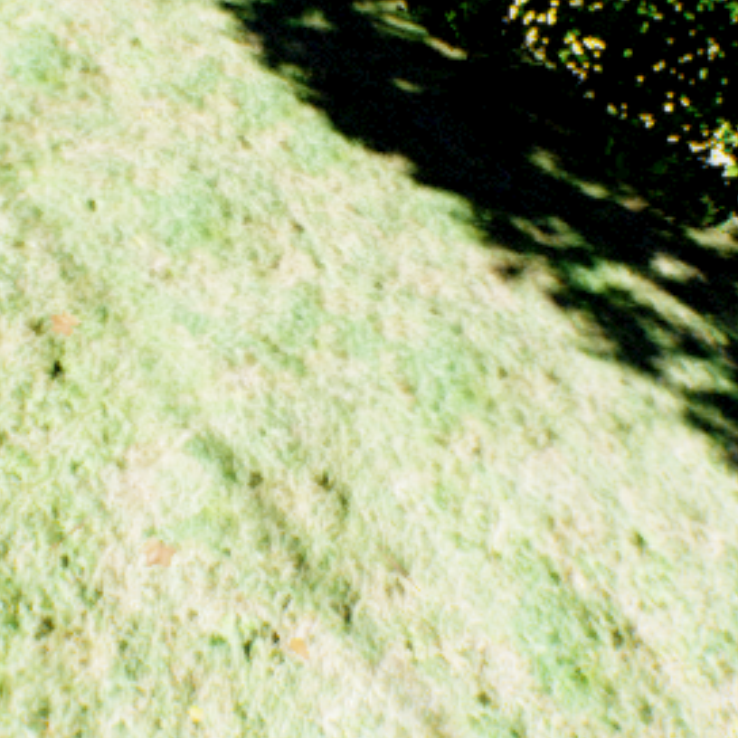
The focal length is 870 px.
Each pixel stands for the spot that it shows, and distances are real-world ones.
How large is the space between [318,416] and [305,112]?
2.38 meters

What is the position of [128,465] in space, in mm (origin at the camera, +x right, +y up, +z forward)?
(-957, -363, 3351)

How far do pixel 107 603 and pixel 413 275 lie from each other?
2457 mm

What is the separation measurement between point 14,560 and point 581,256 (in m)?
3.77

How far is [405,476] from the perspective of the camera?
3.85 m

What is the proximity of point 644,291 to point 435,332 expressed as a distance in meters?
1.61

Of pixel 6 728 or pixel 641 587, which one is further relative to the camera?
pixel 641 587

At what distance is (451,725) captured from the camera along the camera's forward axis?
3247mm

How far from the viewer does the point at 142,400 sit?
3.56 m

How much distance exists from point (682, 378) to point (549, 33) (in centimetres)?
241

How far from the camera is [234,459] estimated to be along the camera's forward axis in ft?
11.7

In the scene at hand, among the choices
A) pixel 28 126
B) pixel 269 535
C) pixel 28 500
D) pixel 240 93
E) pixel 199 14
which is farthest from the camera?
pixel 199 14

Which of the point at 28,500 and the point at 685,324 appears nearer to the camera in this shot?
the point at 28,500

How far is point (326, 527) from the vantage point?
11.6 feet

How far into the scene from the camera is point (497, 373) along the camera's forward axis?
4.49 m

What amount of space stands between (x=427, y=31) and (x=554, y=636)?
4.50 m

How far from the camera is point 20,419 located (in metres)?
3.28

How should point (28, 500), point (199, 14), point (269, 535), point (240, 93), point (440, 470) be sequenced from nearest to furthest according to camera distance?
point (28, 500) < point (269, 535) < point (440, 470) < point (240, 93) < point (199, 14)

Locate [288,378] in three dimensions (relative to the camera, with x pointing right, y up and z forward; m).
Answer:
(-0.39, -0.02, 3.94)

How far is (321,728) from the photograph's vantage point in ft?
10.0

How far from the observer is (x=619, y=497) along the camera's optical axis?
14.0 feet

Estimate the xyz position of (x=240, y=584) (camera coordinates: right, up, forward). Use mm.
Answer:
(-496, -769, 3240)

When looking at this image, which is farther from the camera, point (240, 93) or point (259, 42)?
point (259, 42)
